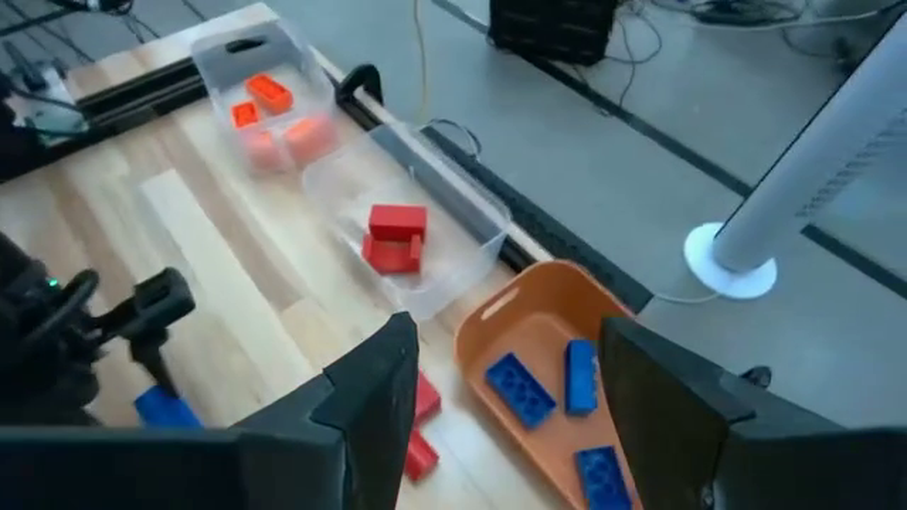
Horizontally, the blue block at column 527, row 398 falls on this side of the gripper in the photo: right
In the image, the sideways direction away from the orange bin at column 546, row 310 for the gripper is left.
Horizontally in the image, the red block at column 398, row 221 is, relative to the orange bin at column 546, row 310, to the left.
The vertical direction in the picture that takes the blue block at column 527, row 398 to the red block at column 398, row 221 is up.
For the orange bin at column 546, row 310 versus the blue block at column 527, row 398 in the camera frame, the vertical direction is up.
